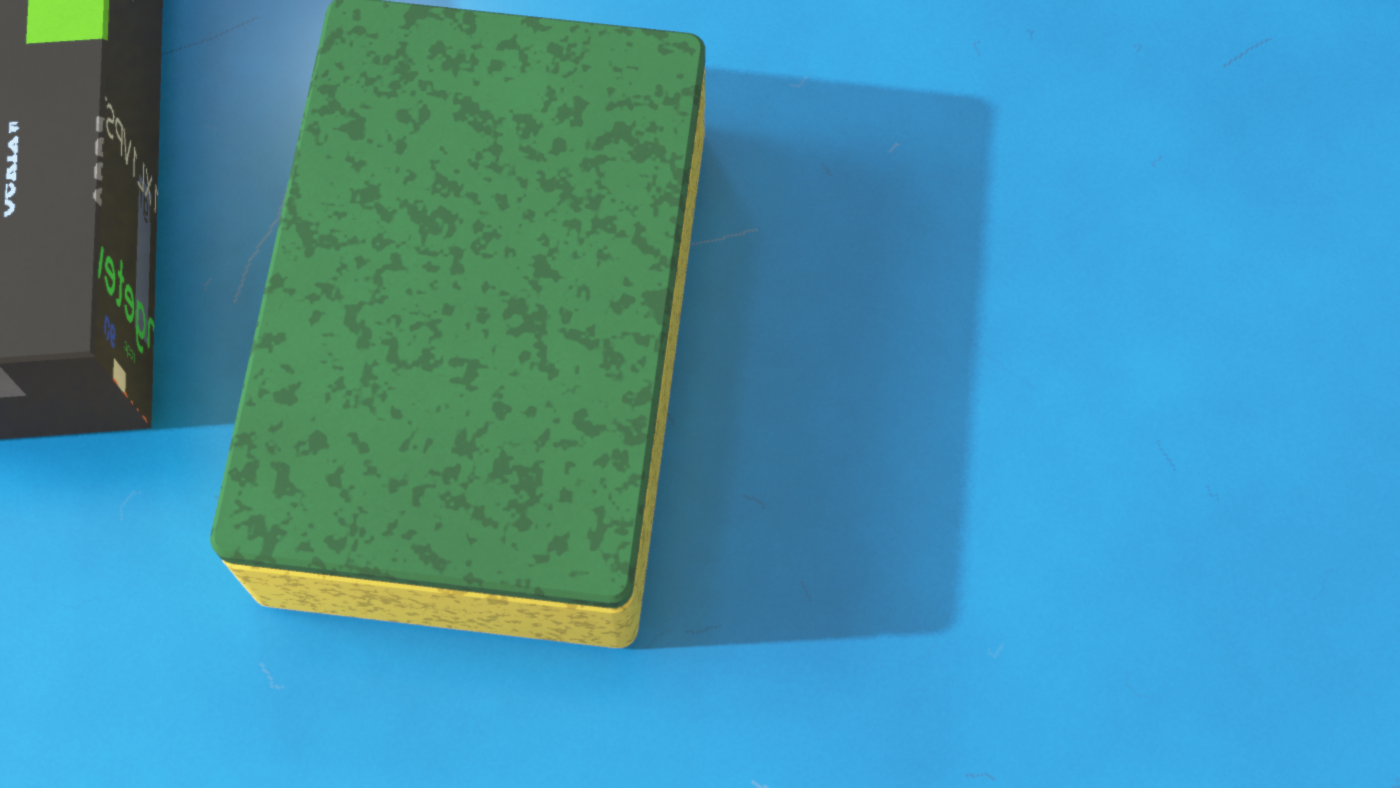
Estimate the camera's range to the sponge located at (470, 325).
Answer: Estimated at 342 mm.
How distant is the surface at (919, 453) from the sponge located at (470, 325)?
Answer: Estimated: 93 mm.
Estimate the distance from the camera to the surface at (387, 348).
Answer: The camera is 341 mm from the surface at (387, 348).
